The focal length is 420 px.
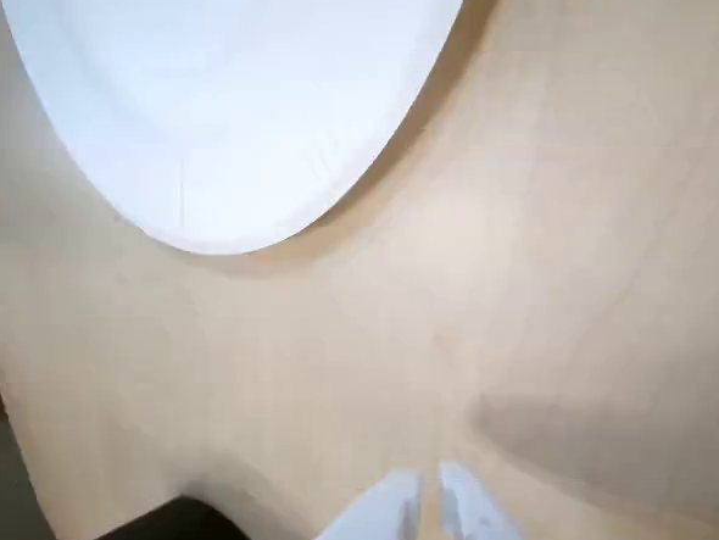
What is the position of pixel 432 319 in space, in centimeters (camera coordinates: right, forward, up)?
(1.5, 9.0, -1.1)

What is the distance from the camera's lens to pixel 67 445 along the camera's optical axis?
0.261m

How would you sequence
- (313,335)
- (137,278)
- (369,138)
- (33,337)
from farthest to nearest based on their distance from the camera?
(33,337) > (137,278) > (313,335) > (369,138)

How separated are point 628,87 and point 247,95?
0.070 m

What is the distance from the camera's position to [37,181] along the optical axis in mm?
181

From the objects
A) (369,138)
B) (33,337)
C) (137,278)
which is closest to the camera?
(369,138)

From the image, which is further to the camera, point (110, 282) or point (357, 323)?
point (110, 282)

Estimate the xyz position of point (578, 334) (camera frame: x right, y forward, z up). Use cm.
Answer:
(3.8, 7.6, -1.1)

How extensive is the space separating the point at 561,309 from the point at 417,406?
0.131 feet

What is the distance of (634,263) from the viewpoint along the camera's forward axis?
0.070 meters

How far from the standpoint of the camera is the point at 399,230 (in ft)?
0.288

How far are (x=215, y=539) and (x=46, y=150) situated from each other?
17.0 cm

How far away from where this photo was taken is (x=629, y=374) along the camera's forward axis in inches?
2.91

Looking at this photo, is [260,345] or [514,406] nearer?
[514,406]

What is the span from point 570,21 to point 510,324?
0.162 feet

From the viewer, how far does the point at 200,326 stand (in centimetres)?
14.0

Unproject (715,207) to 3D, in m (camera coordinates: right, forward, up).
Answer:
(0.050, 0.063, 0.009)

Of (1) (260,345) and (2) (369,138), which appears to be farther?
(1) (260,345)

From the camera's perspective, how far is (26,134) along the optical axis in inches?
6.88

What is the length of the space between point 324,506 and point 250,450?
3.2 centimetres

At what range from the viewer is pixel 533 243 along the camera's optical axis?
0.076 m

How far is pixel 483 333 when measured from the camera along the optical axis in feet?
0.279

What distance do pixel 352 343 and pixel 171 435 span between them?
0.119 meters
